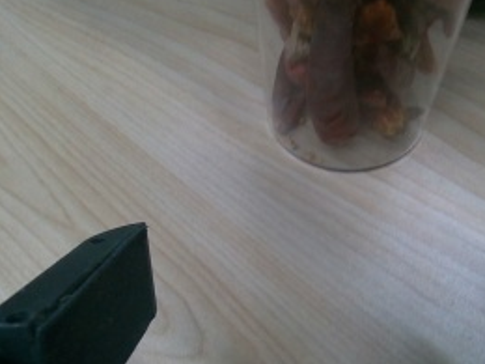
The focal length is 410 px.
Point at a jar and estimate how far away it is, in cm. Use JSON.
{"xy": [357, 38], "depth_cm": 10.8}
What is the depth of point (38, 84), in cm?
17.5
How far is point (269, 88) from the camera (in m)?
0.140
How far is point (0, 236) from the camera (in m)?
0.140
